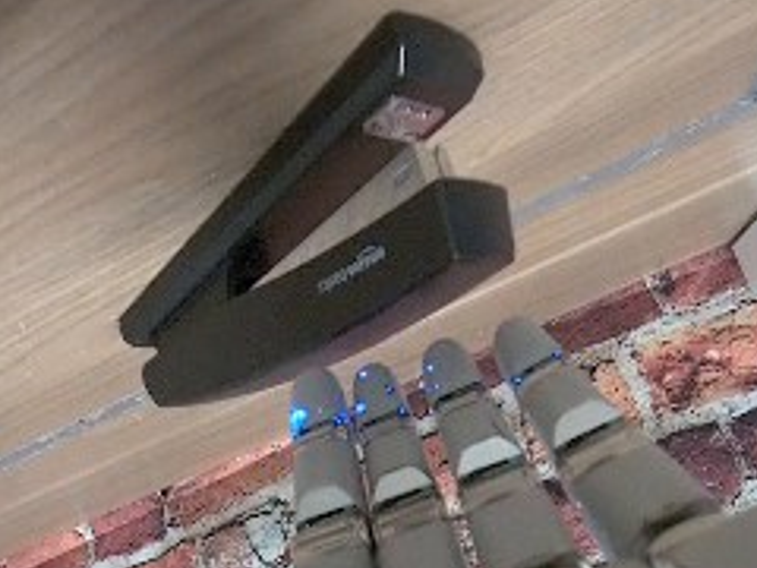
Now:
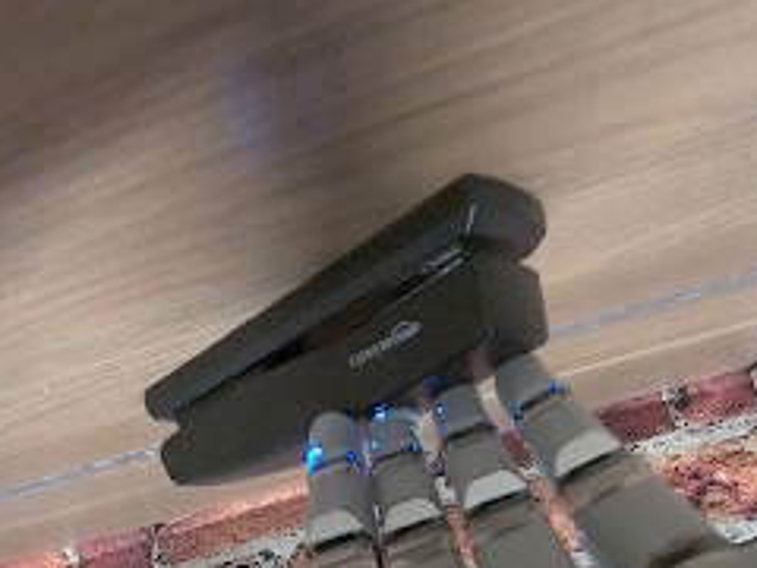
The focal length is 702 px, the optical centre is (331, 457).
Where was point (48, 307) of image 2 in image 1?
[5, 219]
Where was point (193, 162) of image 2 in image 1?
[116, 24]
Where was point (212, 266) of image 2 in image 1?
[158, 155]
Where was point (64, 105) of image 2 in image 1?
out of view
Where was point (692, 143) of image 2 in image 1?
out of view
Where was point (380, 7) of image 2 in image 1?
out of view
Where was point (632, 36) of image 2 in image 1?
out of view
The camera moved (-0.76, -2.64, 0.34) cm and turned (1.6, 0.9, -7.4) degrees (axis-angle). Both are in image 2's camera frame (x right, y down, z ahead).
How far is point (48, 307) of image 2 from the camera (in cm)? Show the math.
In image 1: (5, 219)
Lens distortion: small, but non-square pixels can throw off triangulation
Estimated depth ≈ 17.5 cm
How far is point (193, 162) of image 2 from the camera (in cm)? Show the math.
In image 1: (116, 24)
Lens distortion: small, but non-square pixels can throw off triangulation
Estimated depth ≈ 13.5 cm
